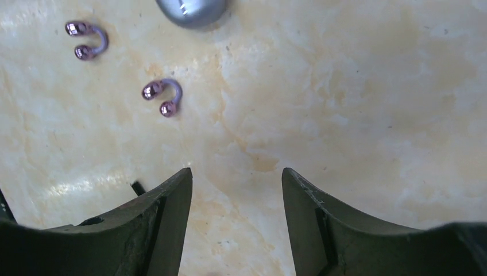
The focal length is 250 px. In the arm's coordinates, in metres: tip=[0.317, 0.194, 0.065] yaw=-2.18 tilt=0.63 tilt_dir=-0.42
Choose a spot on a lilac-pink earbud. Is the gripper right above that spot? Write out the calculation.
Lilac-pink earbud: at (78, 28)
Spot straight below the gripper: (247, 149)
Offset right in the image ≈ -0.126 m
Offset up in the image ≈ 0.091 m
Image right, in the arm's axes = (cos(yaw), sin(yaw)) = (cos(-2.18), sin(-2.18)) = (-0.572, -0.820)
Image up, in the arm's axes = (-sin(yaw), cos(yaw)) = (0.820, -0.572)
Move = offset right · image right + offset up · image up = -0.126 · (-0.572, -0.820) + 0.091 · (0.820, -0.572) = (0.147, 0.051) m
New position = tip + move = (0.317, 0.194) + (0.147, 0.051) = (0.464, 0.245) m
Distance to move = √(0.147² + 0.051²) = 0.156 m
Lined up (within 0.02 m)? 0.156 ≥ 0.02, so no
